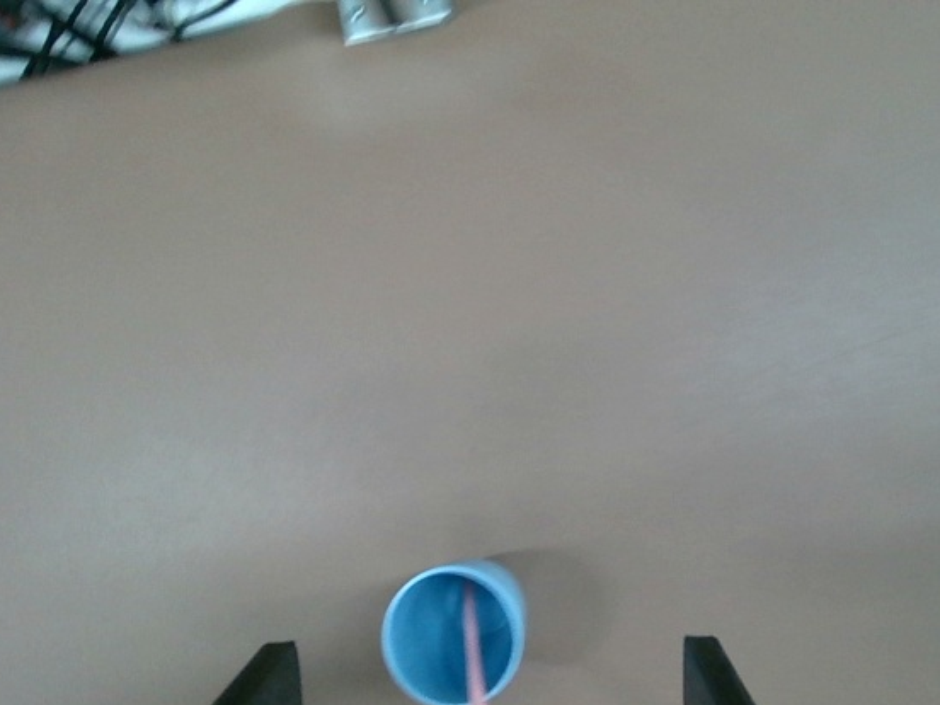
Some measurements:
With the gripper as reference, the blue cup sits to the left.
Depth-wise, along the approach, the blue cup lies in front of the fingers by 24.8 centimeters.
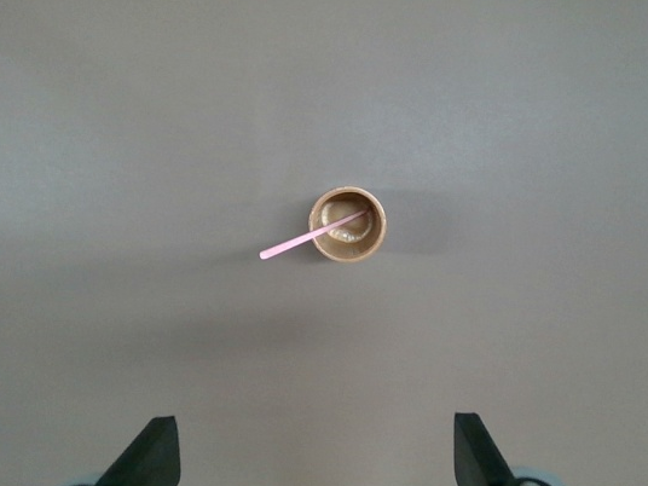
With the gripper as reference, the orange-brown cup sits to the right.
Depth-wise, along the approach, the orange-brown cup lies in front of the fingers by 41.3 centimeters.
